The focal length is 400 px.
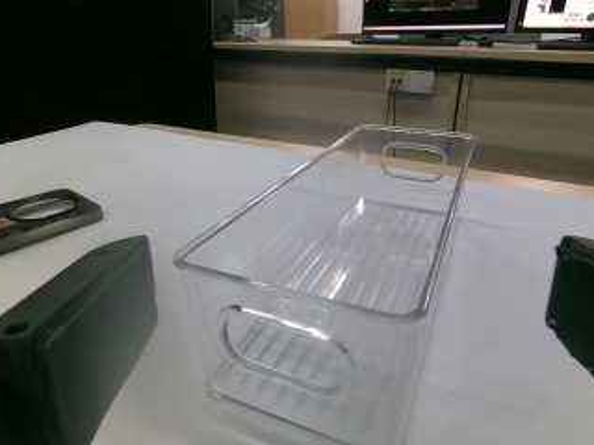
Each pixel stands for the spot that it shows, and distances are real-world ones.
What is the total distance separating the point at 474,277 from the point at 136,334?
0.798 ft

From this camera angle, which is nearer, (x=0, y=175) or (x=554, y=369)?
(x=554, y=369)

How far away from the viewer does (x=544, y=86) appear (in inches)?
50.54

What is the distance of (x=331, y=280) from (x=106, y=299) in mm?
211

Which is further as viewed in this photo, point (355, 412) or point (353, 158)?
point (353, 158)

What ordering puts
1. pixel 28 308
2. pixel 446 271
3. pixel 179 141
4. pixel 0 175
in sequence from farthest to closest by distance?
pixel 179 141
pixel 0 175
pixel 446 271
pixel 28 308

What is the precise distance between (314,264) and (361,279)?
3.6 cm

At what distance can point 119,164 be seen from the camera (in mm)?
506

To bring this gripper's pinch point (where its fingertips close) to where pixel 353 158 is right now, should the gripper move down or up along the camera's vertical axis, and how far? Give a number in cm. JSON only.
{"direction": "up", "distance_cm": 6.1}

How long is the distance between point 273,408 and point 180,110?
1.502 m

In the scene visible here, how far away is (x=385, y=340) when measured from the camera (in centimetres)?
13.3

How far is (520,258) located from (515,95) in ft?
4.196

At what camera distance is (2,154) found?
54.7cm

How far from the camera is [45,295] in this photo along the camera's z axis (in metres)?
0.065

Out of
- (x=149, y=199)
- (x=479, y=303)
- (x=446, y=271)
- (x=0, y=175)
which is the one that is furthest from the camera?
(x=0, y=175)

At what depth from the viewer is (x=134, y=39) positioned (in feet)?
4.790

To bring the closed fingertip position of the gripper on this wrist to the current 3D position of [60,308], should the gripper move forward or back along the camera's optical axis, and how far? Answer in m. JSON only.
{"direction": "back", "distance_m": 0.050}

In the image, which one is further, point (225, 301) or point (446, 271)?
point (446, 271)

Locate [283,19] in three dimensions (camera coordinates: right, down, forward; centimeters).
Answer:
(-7.8, -118.2, 234.0)

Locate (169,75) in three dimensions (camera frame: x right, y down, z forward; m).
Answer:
(-0.459, -0.536, 1.479)

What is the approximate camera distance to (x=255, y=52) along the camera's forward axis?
4.459ft

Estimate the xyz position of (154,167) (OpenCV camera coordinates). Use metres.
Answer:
(-0.169, -0.066, 0.490)

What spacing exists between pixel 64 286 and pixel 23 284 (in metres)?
0.257

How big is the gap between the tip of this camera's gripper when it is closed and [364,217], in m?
0.246

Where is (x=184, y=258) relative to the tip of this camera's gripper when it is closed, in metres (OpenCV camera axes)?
(-0.058, 0.008, 0.050)

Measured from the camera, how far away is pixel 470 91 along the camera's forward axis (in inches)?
54.82

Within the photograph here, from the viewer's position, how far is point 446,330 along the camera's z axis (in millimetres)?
225
